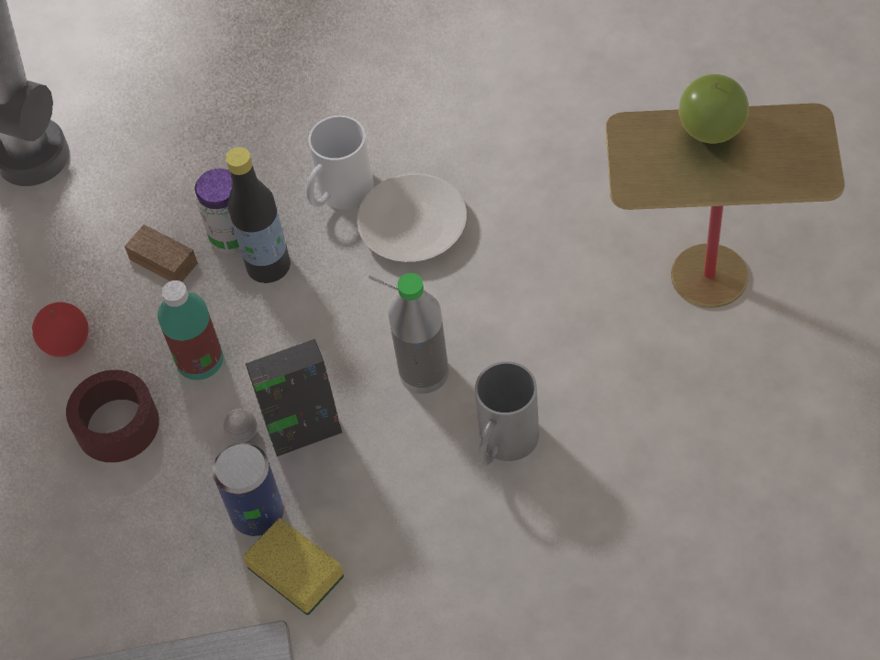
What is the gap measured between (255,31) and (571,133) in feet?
1.67

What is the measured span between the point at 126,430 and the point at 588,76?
831 millimetres

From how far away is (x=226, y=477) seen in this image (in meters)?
1.90

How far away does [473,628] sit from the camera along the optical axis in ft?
6.27

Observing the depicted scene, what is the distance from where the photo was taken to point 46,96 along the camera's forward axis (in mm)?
2243

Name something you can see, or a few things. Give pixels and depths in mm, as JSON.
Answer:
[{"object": "block", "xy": [160, 254], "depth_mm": 2195}]

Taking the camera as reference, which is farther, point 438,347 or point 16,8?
point 16,8

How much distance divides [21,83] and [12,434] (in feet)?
1.55

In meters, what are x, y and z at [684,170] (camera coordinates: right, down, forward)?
(0.285, -0.185, 1.924)

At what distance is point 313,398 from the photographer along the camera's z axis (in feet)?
6.48

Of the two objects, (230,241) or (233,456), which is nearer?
(233,456)

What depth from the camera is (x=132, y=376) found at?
2.08m

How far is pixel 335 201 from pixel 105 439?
461 mm

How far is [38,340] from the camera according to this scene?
6.940 feet

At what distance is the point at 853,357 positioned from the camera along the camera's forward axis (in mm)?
2067

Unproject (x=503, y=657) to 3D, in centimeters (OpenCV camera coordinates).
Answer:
(7.3, 37.5, 188.8)

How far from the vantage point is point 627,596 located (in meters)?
1.92
